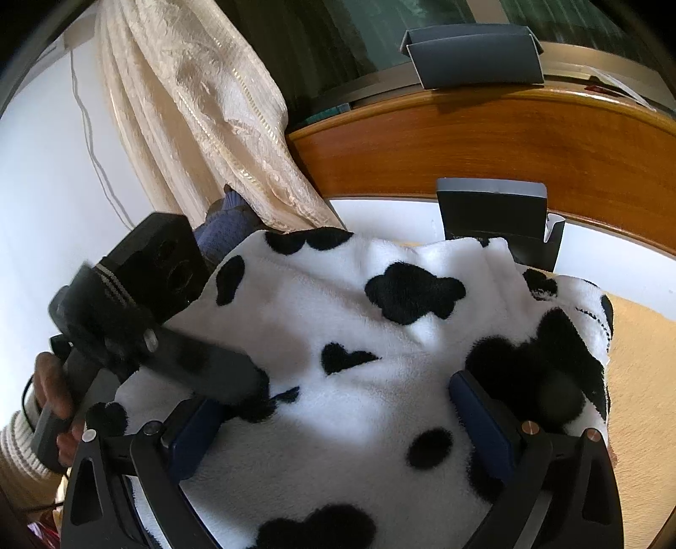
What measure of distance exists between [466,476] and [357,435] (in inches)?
1.81

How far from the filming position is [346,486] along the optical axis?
76 mm

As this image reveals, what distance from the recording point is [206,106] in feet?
0.95

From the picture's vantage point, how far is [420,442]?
8.4 cm

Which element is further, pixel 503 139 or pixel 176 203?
pixel 176 203

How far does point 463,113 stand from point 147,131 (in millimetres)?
725

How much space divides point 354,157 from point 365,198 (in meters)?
0.06

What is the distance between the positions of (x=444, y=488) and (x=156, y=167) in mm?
855

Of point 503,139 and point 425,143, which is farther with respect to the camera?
point 425,143

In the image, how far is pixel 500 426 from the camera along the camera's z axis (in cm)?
6.4

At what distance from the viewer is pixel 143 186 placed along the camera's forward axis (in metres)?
0.68

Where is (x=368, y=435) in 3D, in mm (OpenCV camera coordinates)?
(10, 53, 88)

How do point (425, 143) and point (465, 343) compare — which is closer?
point (465, 343)

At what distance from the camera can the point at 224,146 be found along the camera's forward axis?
1.067ft

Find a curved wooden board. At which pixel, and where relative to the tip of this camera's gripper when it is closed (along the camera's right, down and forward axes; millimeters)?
(507,144), offset (142, -168, 31)

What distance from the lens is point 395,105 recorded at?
0.20m

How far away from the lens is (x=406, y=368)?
0.11 metres

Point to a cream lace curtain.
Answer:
[203,114]

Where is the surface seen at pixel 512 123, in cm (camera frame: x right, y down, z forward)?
(14.1, -14.4, 14.3)
